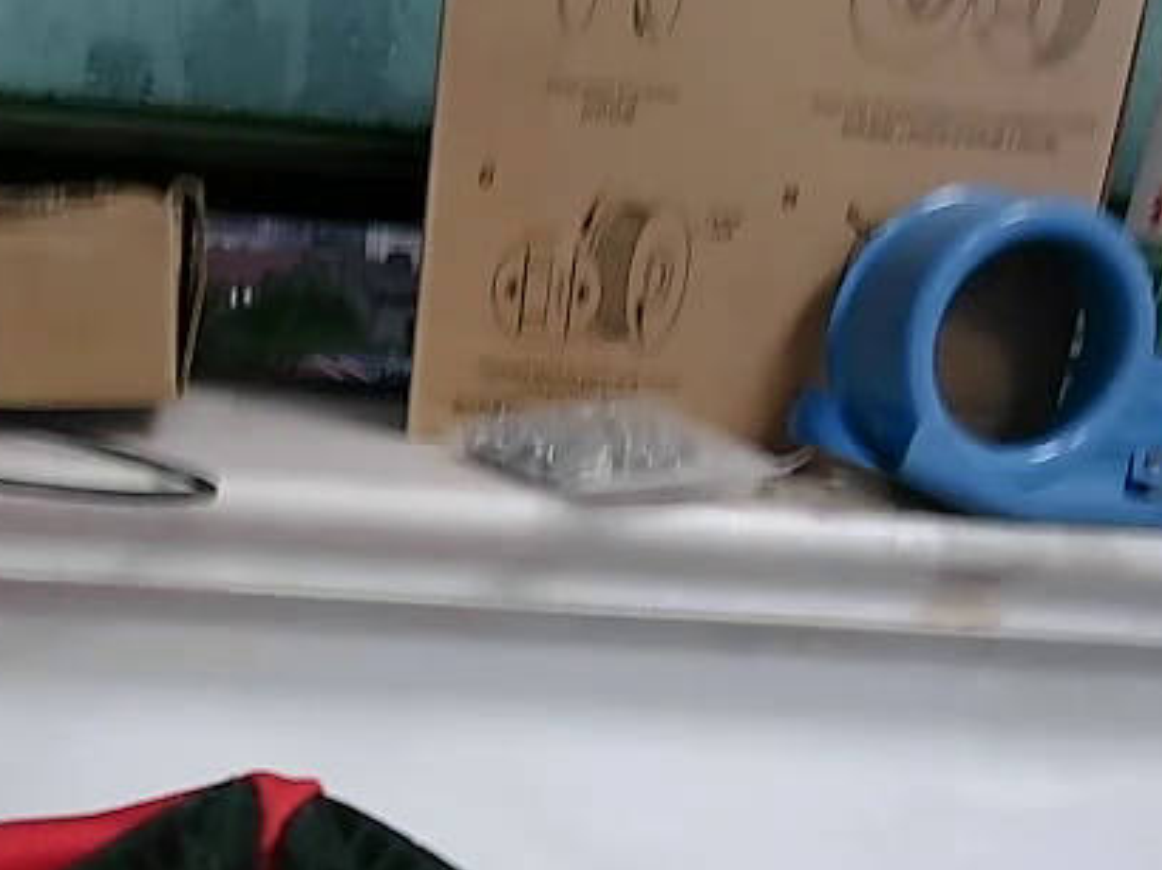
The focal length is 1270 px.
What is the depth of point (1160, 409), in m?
0.36
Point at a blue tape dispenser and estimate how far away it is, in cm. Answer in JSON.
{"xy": [1132, 452], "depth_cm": 35.9}
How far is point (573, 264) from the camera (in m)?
0.38
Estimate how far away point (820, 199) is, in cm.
37.9
